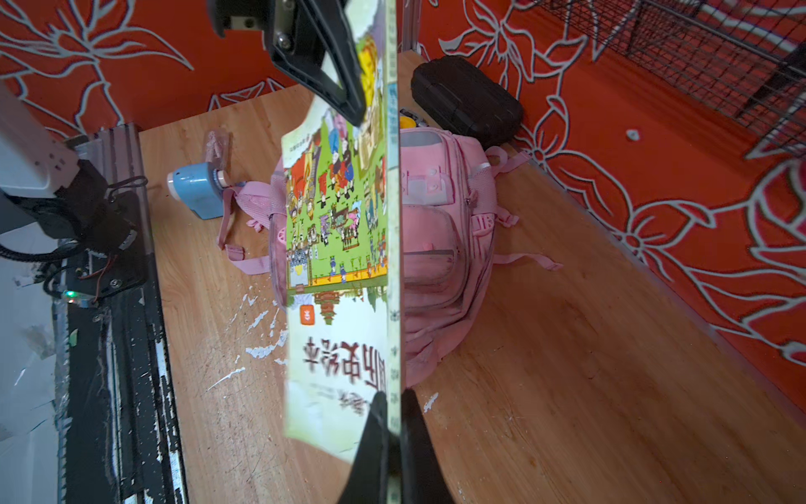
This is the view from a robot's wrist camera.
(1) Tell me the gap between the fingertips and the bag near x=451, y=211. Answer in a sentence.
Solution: Distance is 41cm.
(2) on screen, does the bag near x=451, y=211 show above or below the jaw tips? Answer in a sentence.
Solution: The bag near x=451, y=211 appears above the jaw tips in the photo.
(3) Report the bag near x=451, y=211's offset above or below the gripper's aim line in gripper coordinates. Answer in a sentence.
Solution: The gripper should go 8cm down.
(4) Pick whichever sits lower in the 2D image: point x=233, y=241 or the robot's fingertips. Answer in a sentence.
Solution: In the 2D image, the robot's fingertips appear lower than point x=233, y=241.
